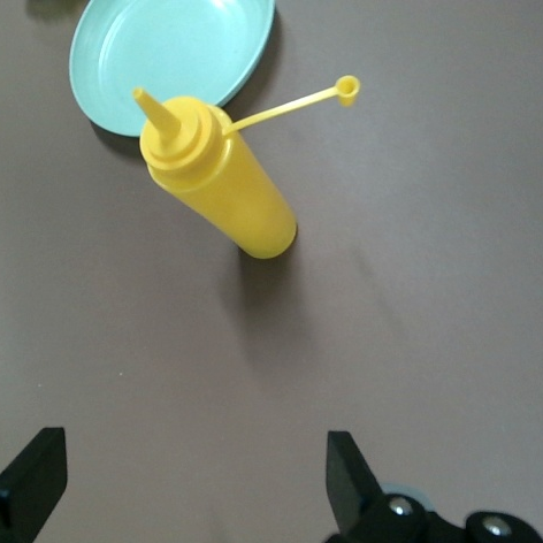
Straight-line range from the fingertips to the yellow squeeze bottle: 4.9 inches.
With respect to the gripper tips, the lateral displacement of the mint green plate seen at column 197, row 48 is 0.6 inches to the left.
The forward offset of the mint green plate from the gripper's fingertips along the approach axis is 10.2 inches.
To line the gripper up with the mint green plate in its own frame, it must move 9.3 inches up.
